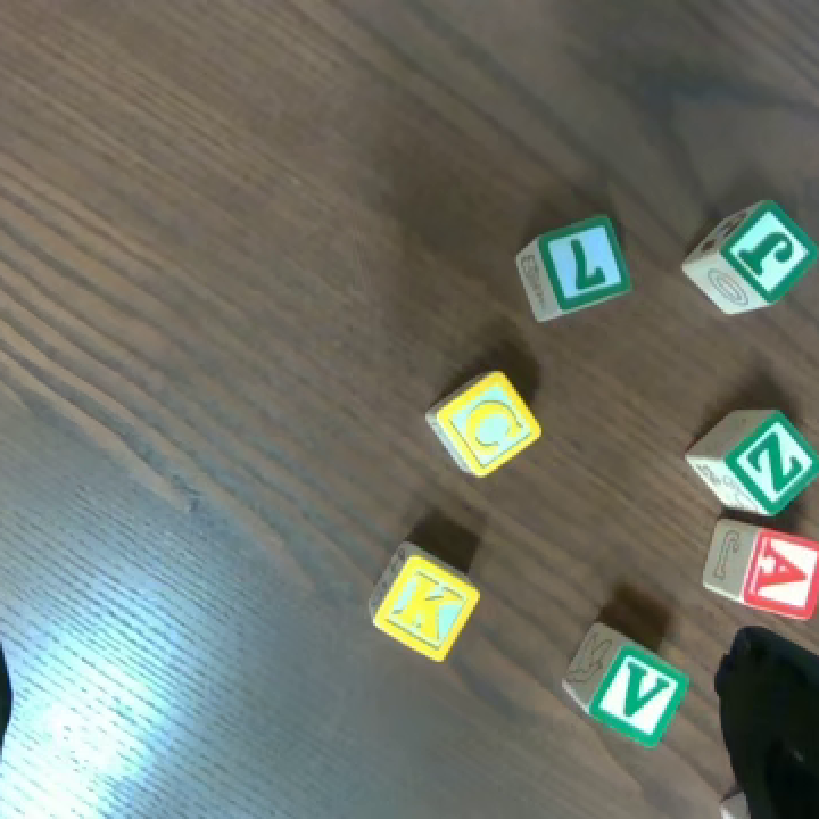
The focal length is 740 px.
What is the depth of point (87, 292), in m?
0.293
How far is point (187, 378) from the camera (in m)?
0.295
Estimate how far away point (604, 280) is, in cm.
27.4
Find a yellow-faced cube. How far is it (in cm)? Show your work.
Location: (481, 419)
Edge pixels: (449, 449), (520, 399)
Size in pixels = sqrt((520 - 449)**2 + (449 - 399)**2) = 87 px
Actual size ~ 3.2 cm
Depth = focal length * actual size / size in pixels = 740 * 3.2 / 87 = 27.2 cm
